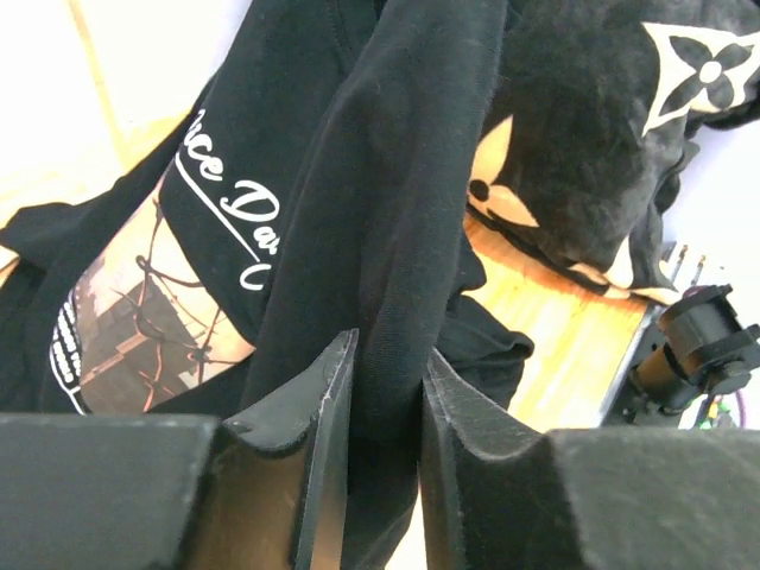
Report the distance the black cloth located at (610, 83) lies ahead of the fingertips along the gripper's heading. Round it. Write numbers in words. Fifteen inches.
